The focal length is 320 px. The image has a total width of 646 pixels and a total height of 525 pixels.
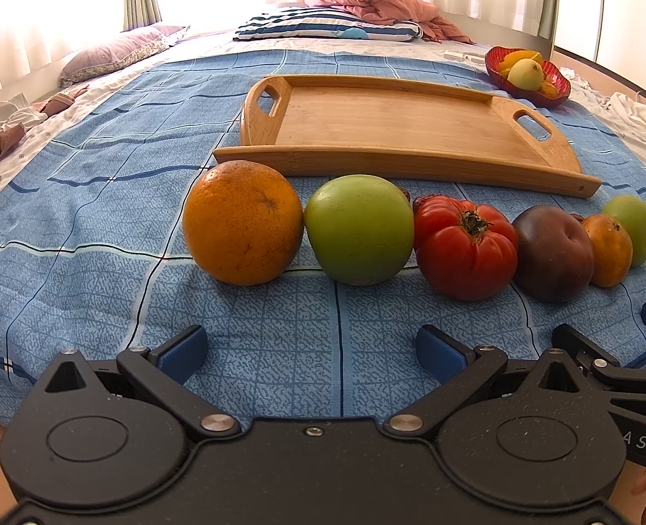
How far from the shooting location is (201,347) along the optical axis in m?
0.129

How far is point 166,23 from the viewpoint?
116.4cm

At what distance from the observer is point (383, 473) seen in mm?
47

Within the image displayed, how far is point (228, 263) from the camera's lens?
0.146 m

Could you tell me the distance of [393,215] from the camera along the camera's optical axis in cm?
14.9

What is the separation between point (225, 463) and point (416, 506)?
3.4 cm

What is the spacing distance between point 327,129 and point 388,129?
0.203ft

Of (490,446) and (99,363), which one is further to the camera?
(99,363)

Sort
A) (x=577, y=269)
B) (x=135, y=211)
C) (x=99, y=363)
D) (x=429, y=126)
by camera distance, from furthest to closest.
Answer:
(x=429, y=126)
(x=135, y=211)
(x=577, y=269)
(x=99, y=363)

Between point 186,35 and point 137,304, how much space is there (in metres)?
1.805

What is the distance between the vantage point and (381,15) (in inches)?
35.27

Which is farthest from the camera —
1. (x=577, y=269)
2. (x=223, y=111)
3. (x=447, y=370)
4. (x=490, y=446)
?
(x=223, y=111)

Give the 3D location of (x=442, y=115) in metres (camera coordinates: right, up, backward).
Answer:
(0.149, 0.179, -0.346)

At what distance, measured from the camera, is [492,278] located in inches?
5.74

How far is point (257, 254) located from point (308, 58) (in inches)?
22.90

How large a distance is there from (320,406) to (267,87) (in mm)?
353

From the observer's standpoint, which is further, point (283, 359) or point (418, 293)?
point (418, 293)

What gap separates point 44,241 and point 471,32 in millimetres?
1950

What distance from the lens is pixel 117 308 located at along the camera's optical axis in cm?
15.2

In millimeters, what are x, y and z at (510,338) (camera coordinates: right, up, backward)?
(99, -40, -145)

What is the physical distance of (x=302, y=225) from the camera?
0.164 meters

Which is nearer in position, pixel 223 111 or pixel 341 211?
pixel 341 211

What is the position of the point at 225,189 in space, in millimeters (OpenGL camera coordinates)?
(-45, 33, -142)
